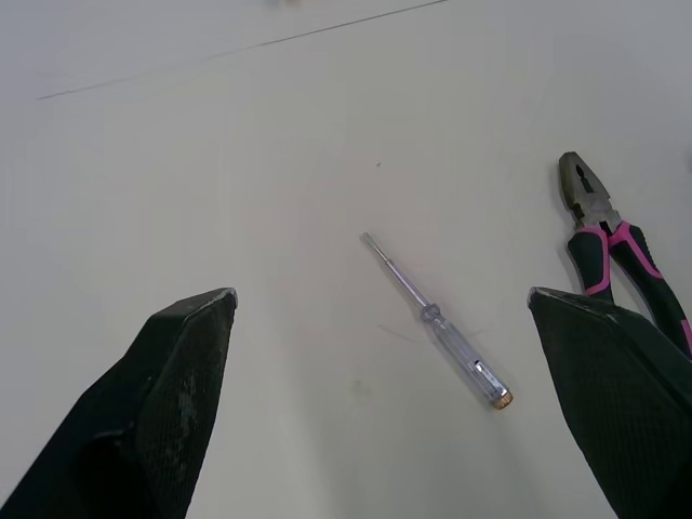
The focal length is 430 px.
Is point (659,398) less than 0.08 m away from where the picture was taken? Yes.
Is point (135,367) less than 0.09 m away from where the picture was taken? Yes.
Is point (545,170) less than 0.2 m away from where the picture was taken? No.
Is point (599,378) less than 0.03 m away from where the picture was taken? No.
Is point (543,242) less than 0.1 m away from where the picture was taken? No.
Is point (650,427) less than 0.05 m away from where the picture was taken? No.
